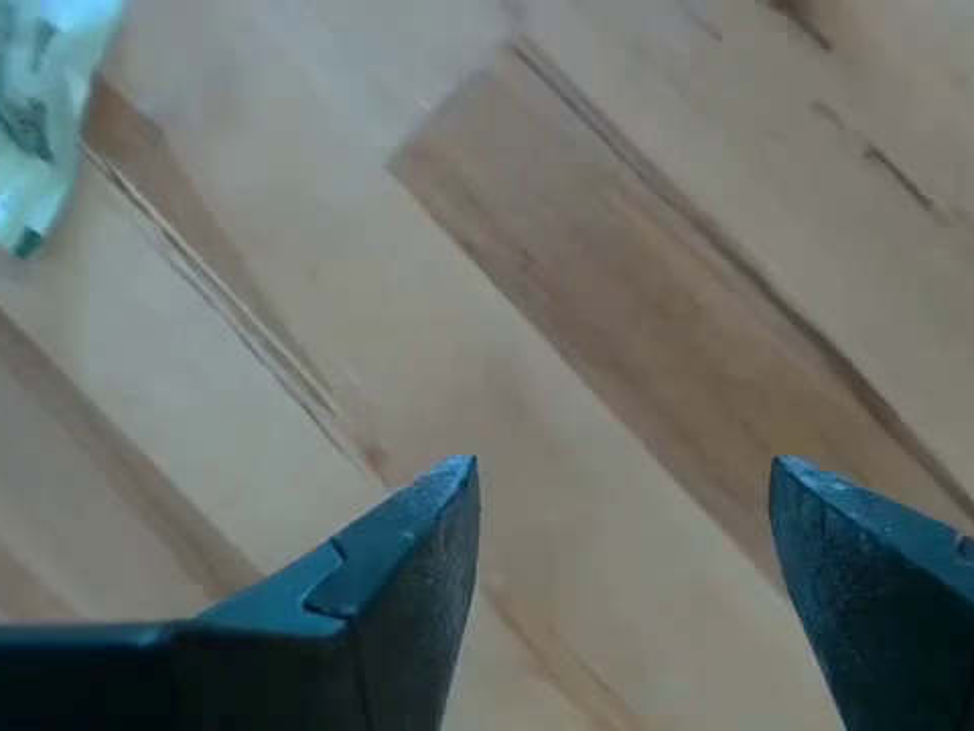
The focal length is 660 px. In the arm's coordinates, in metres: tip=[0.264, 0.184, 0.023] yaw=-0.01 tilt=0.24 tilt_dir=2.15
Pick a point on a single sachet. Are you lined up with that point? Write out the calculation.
Single sachet: at (3, 112)
Spot straight below the gripper: (641, 430)
Offset right in the picture ≈ -0.134 m
Offset up in the picture ≈ 0.067 m
Picture right, in the arm's axes = (cos(yaw), sin(yaw)) = (cos(-0.01), sin(-0.01)) = (1.000, -0.010)
Picture up, in the arm's axes = (-sin(yaw), cos(yaw)) = (0.010, 1.000)
Move = offset right × picture right + offset up × picture up = -0.134 × (1.000, -0.010) + 0.067 × (0.010, 1.000) = (-0.133, 0.068) m
New position = tip + move = (0.264, 0.184) + (-0.133, 0.068) = (0.131, 0.252) m
Distance to move = √((-0.133)² + 0.068²) = 0.149 m
Lined up (within 0.02 m)? 0.149 ≥ 0.02, so no
